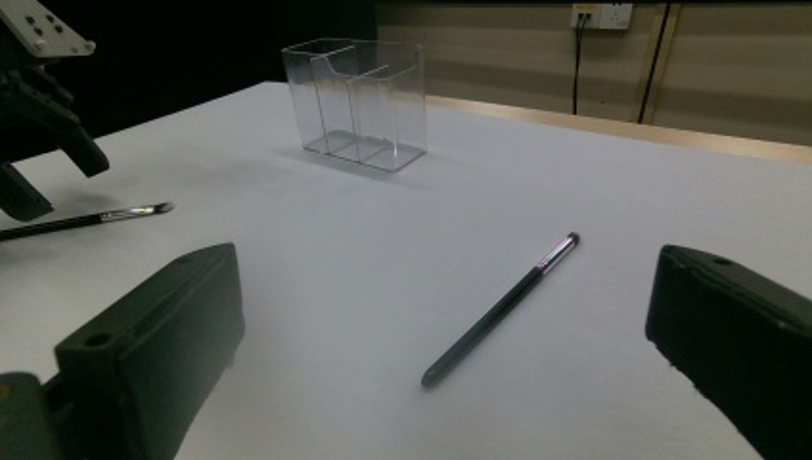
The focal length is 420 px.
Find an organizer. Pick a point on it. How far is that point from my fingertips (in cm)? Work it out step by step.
Where the fingertips would meet: at (438, 254), depth ≈ 11.2 cm
Organizer: at (353, 77), depth ≈ 34.8 cm
Ahead = object depth - fingertip depth = 34.8 - 11.2 = 23.6 cm
Right of the fingertips ≈ -5.2 cm
Down from the fingertips ≈ -13.4 cm
Straight-line distance = √(ahead² + right² + down²) = √(23.6² + (-5.2)² + (-13.4)²) = 27.6 cm
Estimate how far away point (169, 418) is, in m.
0.064
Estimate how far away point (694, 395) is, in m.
0.180
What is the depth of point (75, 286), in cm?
27.6
